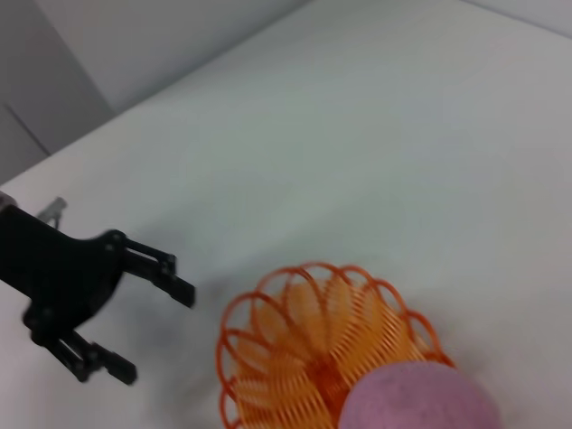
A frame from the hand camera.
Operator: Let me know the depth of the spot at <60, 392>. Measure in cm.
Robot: Close to 42.3 centimetres.
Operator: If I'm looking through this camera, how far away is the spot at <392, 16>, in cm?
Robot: 64.8 centimetres, roughly.
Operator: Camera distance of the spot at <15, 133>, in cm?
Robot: Maybe 92.3 centimetres.
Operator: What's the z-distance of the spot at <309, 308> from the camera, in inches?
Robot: 14.4 inches from the camera.
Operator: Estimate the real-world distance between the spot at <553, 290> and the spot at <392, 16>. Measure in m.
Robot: I get 0.421 metres.
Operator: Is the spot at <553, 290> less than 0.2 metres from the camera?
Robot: No
